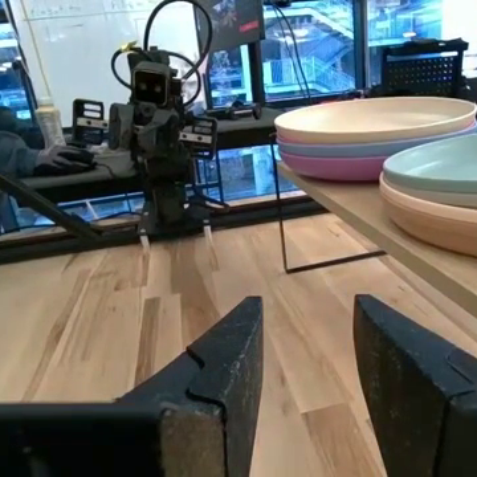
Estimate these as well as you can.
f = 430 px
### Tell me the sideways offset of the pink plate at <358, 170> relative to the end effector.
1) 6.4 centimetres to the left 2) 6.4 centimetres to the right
2

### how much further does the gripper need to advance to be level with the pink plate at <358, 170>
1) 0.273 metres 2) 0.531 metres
1

